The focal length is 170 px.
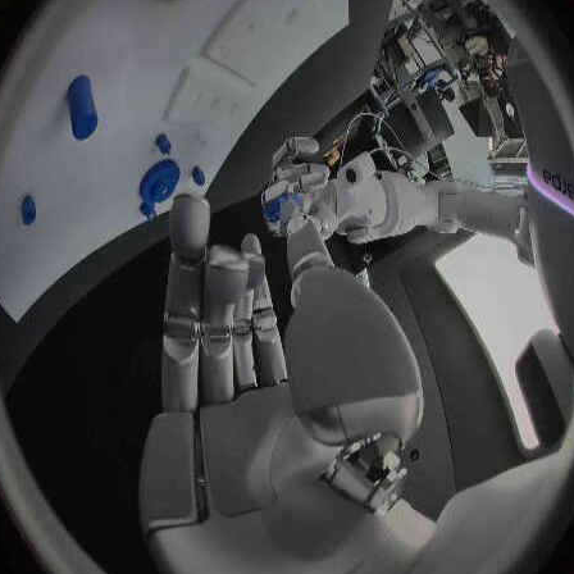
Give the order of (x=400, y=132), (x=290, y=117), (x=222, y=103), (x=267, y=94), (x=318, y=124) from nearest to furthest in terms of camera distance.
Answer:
(x=222, y=103), (x=267, y=94), (x=290, y=117), (x=318, y=124), (x=400, y=132)

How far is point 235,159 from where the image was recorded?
12.89 inches

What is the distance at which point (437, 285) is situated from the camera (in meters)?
1.578

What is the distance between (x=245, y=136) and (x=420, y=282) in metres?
2.337

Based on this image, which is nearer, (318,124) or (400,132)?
(318,124)

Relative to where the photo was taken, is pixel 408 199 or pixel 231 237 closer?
pixel 408 199

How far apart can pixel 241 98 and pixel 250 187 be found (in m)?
0.445

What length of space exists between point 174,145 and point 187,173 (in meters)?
0.074

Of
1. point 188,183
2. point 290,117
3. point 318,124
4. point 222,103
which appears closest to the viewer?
point 222,103

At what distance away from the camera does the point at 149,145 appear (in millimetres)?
124

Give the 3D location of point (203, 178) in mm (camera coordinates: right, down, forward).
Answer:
(-138, -142, 241)

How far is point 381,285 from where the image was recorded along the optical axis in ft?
7.734

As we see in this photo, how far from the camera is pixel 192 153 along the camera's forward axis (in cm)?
19.8

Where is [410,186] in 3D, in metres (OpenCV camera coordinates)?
(0.240, -0.155, 0.261)

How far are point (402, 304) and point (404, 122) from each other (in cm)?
163.5

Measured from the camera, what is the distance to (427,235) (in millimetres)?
2108

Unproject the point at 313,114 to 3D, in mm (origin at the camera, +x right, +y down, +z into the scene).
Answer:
(74, -386, 386)

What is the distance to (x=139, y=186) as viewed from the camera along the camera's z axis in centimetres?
15.5

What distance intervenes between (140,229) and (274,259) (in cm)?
96.9

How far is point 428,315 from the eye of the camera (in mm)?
1490

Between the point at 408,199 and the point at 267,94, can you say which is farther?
the point at 408,199

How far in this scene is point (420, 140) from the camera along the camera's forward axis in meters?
0.761

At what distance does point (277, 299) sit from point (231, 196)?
2.095ft
